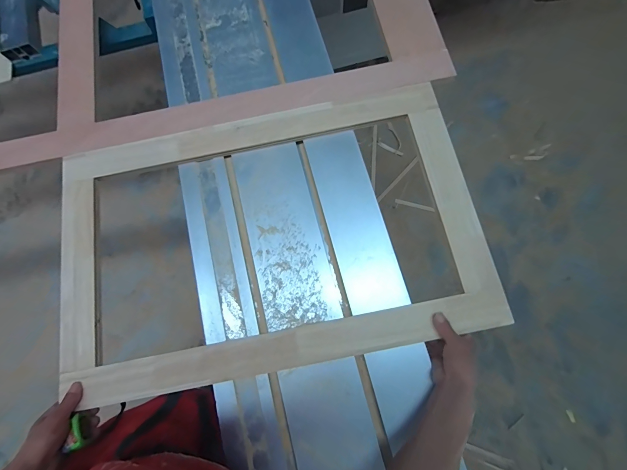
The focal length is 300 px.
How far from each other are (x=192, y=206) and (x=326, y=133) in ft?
1.057

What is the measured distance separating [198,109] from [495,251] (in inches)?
54.79

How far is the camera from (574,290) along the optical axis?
4.311 ft

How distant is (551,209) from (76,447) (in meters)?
1.942

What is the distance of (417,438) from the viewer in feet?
1.435

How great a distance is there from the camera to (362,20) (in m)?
1.271

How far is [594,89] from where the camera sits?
4.925ft

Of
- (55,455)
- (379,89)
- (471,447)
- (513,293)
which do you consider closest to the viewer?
(55,455)

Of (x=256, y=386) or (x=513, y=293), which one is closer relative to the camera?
(x=256, y=386)

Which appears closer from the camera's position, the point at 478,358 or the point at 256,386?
the point at 256,386

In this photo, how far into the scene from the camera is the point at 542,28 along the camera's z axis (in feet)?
5.486

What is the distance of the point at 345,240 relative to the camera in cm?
58.5

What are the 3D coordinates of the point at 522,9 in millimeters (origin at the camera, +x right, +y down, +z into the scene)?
(1222, -1327, 1740)

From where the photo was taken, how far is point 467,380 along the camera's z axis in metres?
0.461

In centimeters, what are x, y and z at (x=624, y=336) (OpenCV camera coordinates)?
(131.8, 43.1, 125.9)

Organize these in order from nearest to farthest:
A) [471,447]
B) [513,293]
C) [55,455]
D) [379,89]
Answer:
[55,455] < [379,89] < [471,447] < [513,293]

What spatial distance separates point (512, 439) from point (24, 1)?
2225mm

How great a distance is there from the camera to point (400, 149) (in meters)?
1.524

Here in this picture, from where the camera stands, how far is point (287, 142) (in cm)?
64.0

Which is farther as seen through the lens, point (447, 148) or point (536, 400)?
point (536, 400)

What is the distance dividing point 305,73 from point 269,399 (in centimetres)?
68.9

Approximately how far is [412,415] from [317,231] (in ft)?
1.197

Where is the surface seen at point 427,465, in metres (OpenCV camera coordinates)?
(0.155, 0.316, 0.406)
